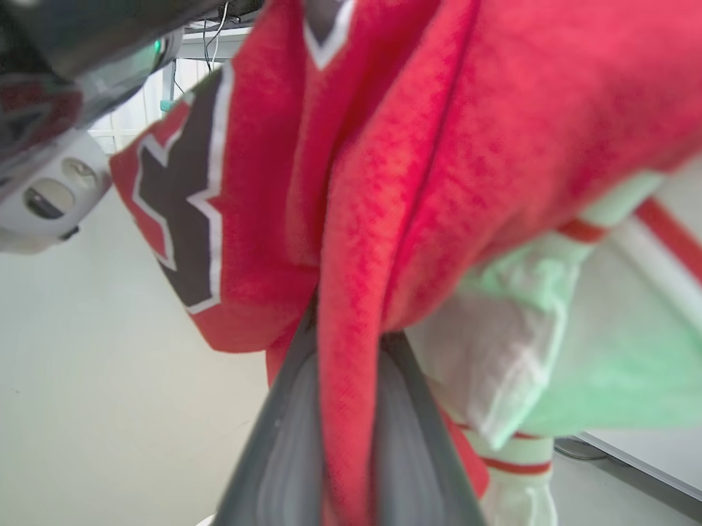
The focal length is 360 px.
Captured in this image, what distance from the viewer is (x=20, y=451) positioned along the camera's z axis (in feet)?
2.010

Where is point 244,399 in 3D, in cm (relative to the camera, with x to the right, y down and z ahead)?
(-23.0, 29.3, 76.9)

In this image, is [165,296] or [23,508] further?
[165,296]

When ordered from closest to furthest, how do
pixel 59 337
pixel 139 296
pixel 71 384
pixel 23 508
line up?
pixel 23 508 → pixel 71 384 → pixel 59 337 → pixel 139 296

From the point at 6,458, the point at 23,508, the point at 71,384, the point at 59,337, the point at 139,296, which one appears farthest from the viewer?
the point at 139,296

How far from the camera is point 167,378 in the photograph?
0.806 m

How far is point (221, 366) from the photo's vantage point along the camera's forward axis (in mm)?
854

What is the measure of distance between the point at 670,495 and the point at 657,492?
0.071 feet

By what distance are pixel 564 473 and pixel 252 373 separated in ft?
2.222

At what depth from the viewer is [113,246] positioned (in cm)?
138.1

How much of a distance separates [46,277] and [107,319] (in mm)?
384

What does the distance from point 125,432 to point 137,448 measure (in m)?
0.048

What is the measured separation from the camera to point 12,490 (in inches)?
21.66

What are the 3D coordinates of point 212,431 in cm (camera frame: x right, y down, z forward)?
(-27.1, 32.8, 69.3)

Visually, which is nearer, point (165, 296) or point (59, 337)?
point (59, 337)

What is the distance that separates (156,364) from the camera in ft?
2.762

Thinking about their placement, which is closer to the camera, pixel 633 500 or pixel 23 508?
pixel 23 508

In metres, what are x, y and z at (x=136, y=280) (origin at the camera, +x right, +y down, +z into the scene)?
(-0.713, 0.057, 1.179)

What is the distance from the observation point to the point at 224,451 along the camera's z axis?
2.151ft

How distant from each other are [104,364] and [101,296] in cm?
33.6

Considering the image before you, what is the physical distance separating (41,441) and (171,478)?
0.269 meters

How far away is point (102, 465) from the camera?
0.608 m

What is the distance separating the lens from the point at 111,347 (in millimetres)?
881
